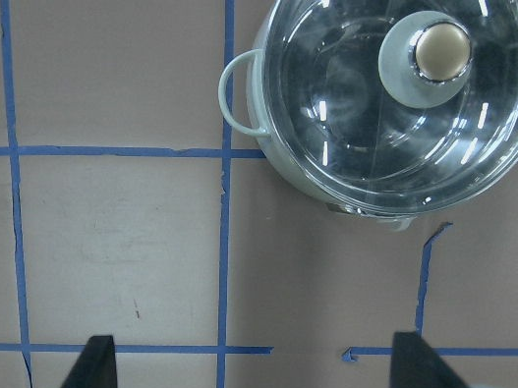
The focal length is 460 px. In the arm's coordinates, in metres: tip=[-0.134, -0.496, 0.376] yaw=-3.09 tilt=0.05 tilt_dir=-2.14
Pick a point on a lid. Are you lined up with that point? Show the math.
Lid: at (395, 97)
Spot straight below the gripper: (227, 214)
Gap right in the image ≈ 0.125 m
Gap up in the image ≈ 0.107 m
Image right, in the arm's axes = (cos(yaw), sin(yaw)) = (cos(-3.09), sin(-3.09)) = (-0.999, -0.052)
Image up, in the arm's axes = (-sin(yaw), cos(yaw)) = (0.052, -0.999)
Move = gap right × image right + gap up × image up = 0.125 × (-0.999, -0.052) + 0.107 × (0.052, -0.999) = (-0.119, -0.113) m
Goal = tip + move = (-0.134, -0.496) + (-0.119, -0.113) = (-0.253, -0.609) m
Length of the move = √((-0.119)² + (-0.113)²) = 0.164 m
Lined up (within 0.02 m)? 0.164 ≥ 0.02, so no
